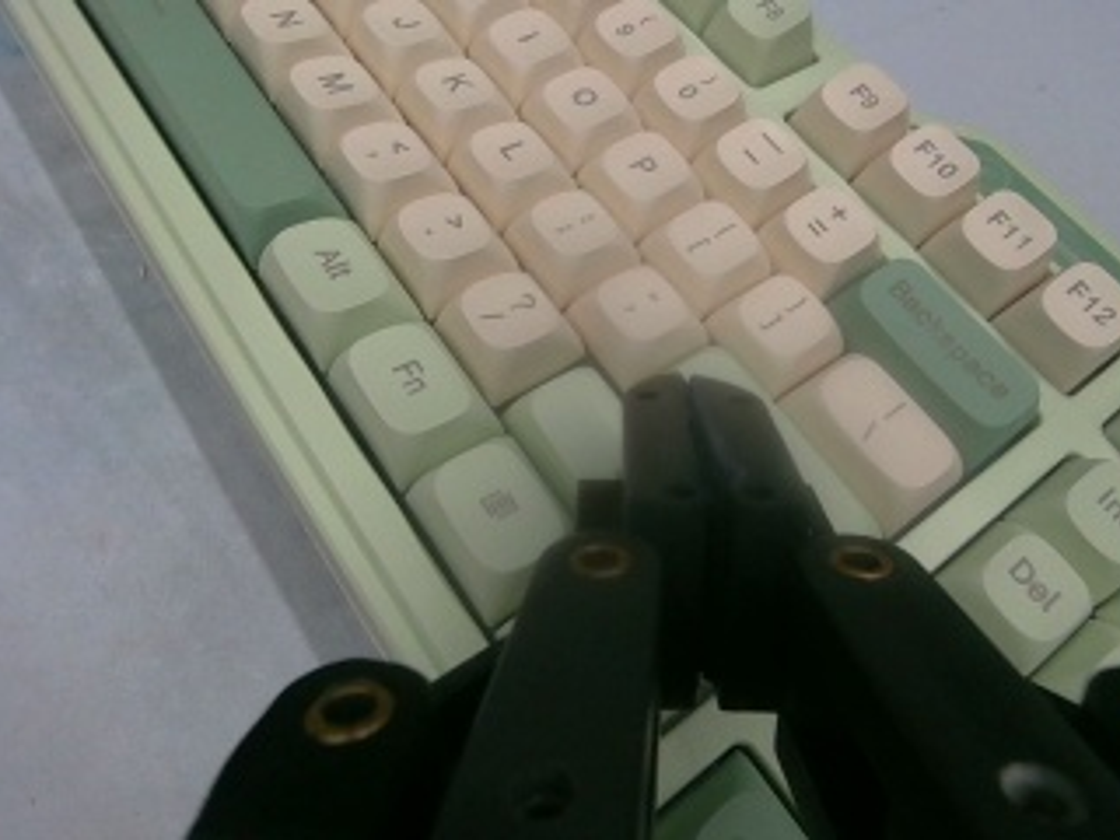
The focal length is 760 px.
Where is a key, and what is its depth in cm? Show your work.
Location: (876, 435)
Edge pixels: (824, 373), (931, 502)
Size in pixels = √((931 - 824)² + (502 - 373)²) = 168 px
Actual size ≈ 2.5 cm
Depth = focal length · actual size / size in pixels = 760 · 2.5 / 168 = 11.3 cm
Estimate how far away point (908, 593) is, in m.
0.066
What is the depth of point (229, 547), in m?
0.121
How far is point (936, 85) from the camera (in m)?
0.220
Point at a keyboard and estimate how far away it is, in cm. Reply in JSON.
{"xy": [488, 208], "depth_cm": 13.0}
